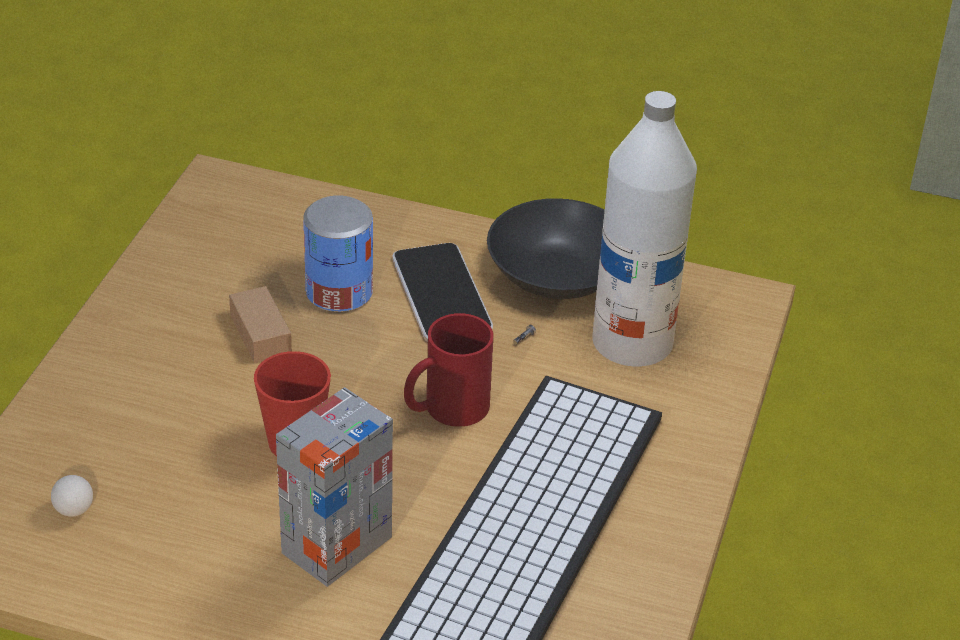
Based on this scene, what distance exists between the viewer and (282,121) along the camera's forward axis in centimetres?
390.6

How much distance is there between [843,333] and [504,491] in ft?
5.69

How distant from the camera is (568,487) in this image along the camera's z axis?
1.86 metres

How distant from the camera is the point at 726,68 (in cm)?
411.9

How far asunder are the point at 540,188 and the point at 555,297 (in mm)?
1712

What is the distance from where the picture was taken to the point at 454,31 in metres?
4.20

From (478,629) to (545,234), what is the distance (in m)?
0.59

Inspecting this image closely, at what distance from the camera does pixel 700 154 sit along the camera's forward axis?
3869mm

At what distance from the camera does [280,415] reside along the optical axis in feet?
6.04

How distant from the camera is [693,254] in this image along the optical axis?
361.6cm

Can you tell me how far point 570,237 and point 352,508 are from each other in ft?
1.81

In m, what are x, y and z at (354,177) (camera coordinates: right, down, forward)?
(-0.250, -0.284, 3.767)

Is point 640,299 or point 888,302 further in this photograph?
point 888,302

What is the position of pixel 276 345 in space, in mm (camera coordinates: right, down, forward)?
(-215, 27, 1996)

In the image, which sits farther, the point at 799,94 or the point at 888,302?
the point at 799,94

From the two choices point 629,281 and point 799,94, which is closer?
point 629,281

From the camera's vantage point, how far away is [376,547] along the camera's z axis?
180.3 cm
